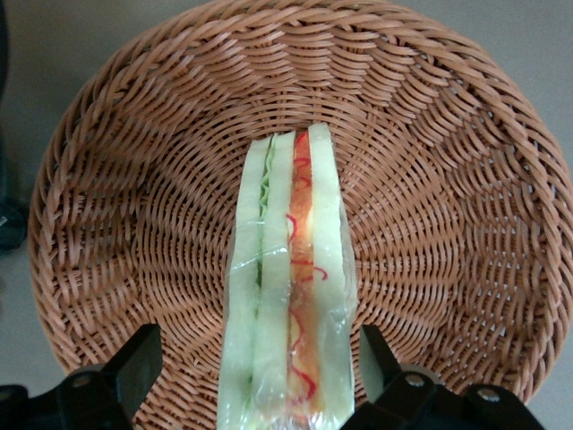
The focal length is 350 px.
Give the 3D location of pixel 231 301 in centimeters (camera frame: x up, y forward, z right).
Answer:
(-3.4, 14.4, -2.4)

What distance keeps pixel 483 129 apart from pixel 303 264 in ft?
0.374

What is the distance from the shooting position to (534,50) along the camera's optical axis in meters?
0.202

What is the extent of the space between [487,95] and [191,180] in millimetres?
167

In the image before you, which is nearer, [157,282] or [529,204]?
[529,204]

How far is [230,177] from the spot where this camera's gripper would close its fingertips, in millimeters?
96

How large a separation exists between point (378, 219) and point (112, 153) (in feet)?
0.526

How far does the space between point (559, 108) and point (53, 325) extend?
324 millimetres

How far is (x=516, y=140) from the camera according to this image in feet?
0.531

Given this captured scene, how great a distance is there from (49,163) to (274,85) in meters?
0.127

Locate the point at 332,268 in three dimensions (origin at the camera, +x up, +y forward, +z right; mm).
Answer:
(-20, 145, 18)

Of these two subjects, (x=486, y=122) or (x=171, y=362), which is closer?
(x=486, y=122)

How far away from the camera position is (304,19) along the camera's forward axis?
15.8 centimetres

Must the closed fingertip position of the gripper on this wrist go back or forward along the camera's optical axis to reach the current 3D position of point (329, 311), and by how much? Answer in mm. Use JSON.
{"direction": "back", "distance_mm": 27}

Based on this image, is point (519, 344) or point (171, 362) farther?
point (171, 362)

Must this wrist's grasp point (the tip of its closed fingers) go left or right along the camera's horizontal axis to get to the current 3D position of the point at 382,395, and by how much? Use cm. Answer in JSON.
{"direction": "right", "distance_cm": 3.9}

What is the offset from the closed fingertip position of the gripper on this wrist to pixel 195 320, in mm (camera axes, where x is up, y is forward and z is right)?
(-17, 75, -52)

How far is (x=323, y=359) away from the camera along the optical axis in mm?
129

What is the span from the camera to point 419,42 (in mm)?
155

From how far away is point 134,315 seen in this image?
9.24 inches

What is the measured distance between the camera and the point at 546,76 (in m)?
0.204

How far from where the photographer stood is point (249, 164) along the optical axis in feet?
0.619

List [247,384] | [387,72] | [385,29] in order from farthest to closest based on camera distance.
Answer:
[387,72]
[385,29]
[247,384]

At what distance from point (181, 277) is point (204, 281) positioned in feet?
0.052

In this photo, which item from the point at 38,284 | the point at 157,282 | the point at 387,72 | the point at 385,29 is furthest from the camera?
the point at 157,282

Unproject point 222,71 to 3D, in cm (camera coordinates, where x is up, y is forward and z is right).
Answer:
(8.0, 18.7, -3.6)

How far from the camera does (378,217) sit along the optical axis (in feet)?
0.704
